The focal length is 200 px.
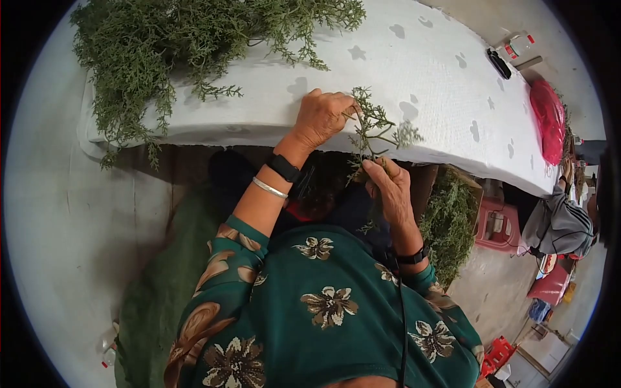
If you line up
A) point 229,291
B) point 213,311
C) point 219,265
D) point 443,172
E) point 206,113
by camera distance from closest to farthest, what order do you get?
point 213,311
point 229,291
point 219,265
point 206,113
point 443,172

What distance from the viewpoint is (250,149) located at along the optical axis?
0.613 m

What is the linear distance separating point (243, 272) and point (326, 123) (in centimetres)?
25.4

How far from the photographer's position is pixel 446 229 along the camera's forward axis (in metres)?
0.562

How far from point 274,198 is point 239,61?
0.963 ft

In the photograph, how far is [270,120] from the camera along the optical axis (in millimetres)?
341

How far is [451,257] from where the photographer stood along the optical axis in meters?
0.558

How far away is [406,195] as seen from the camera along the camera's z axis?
27.4 cm

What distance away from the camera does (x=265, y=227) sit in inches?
12.60

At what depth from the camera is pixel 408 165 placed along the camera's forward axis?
0.632 metres

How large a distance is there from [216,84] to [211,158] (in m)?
0.375

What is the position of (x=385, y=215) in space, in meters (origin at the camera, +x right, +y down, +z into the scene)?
(0.124, 0.029, 0.304)

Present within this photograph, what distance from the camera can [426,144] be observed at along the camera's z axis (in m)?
0.352

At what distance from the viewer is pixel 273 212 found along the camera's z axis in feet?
1.075

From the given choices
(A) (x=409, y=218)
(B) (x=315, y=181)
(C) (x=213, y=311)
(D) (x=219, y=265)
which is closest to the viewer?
(C) (x=213, y=311)

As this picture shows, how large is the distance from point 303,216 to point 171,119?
668 millimetres

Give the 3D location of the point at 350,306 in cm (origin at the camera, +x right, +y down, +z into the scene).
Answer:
(4.9, 12.8, 20.6)

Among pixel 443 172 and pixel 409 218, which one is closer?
pixel 409 218

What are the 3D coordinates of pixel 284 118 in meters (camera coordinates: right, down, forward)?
(-0.046, -0.145, 0.341)

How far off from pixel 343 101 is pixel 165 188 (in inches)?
47.21

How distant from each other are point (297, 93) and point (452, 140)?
1.158ft

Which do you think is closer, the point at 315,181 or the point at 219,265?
the point at 219,265
